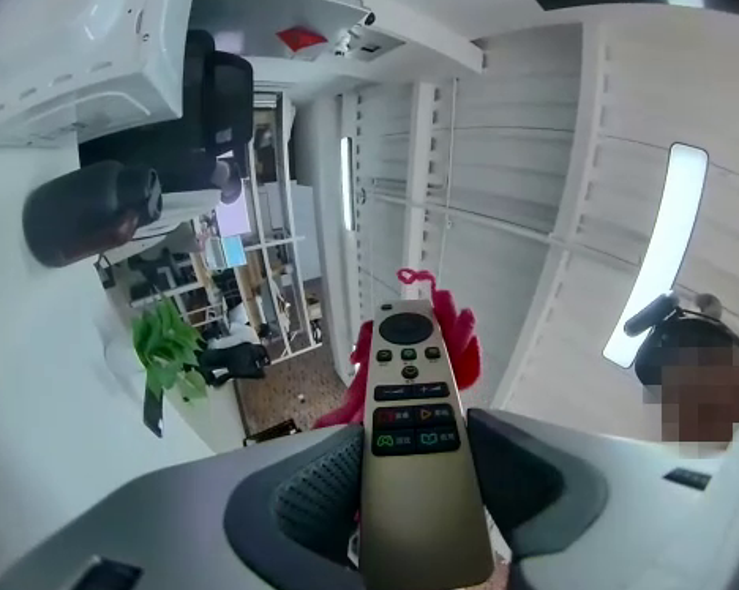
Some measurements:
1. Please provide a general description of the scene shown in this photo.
A gripper holds a gold-coloured remote control with dark buttons, and something pinkish-red is visible behind it. The surroundings appear to be a bright indoor space with white panelled surfaces and long lights, viewed at an unusual angle. A green leafy plant and several dark objects are visible on the left, while a person with a blurred face appears on the right.
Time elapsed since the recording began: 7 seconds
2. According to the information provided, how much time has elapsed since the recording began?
Seven seconds have elapsed since the recording began.
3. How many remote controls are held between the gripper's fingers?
One remote control
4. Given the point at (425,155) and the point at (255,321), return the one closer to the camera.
Looking at the point at (425,155) and the point at (255,321), the camera sits closer to the point at (425,155).
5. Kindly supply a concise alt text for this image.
A robotic gripper grasps a gold remote control in a bright, white-walled indoor space.
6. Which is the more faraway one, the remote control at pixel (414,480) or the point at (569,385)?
Of the pair the remote control at pixel (414,480) and the point at (569,385), the one farther out is the point at (569,385).
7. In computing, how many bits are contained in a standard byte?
Eight bits
